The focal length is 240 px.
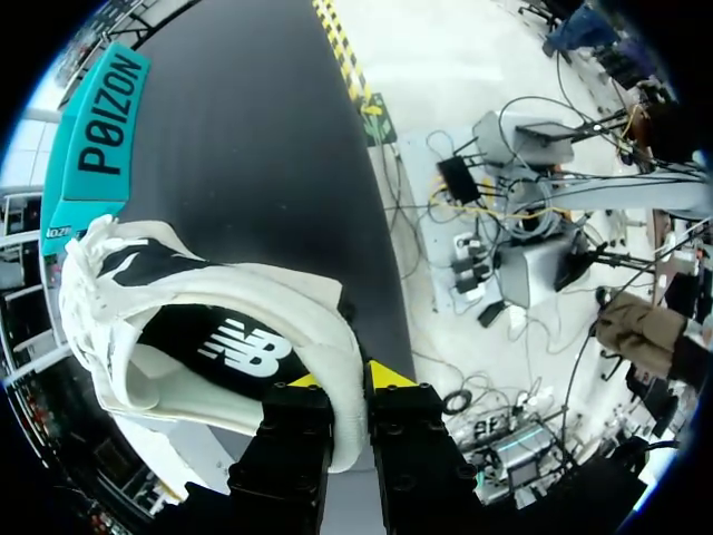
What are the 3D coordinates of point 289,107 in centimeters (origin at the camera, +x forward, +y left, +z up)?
(23.5, 8.3, 21.0)

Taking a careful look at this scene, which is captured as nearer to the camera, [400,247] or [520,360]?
[400,247]

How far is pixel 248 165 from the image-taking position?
0.814ft

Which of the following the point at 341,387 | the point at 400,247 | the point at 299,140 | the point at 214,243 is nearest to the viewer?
the point at 341,387

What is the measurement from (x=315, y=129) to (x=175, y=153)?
227mm

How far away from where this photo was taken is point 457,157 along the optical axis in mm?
818

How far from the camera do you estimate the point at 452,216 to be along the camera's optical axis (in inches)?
33.99

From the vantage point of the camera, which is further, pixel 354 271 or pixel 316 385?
pixel 354 271

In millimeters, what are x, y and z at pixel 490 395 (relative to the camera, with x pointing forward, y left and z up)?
(1121, -825, -739)

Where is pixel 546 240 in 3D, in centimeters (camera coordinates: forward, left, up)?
(70.4, -76.3, 13.3)

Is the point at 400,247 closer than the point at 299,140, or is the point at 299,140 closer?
the point at 299,140

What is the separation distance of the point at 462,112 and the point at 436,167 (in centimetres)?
41.1

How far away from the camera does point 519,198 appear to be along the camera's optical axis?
77.3 centimetres

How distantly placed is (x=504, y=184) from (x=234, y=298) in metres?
1.023

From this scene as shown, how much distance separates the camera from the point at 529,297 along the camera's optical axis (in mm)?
696

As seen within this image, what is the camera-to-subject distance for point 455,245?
34.61 inches

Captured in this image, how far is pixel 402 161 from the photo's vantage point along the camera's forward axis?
2.844 feet

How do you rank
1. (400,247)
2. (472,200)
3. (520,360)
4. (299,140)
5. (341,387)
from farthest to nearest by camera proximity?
(520,360), (400,247), (472,200), (299,140), (341,387)

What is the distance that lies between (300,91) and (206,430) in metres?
0.585

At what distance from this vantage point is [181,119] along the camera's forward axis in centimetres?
23.6

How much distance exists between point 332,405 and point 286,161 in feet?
0.842

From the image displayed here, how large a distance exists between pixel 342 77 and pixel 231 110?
0.521 ft

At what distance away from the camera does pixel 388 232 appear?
25.8 centimetres
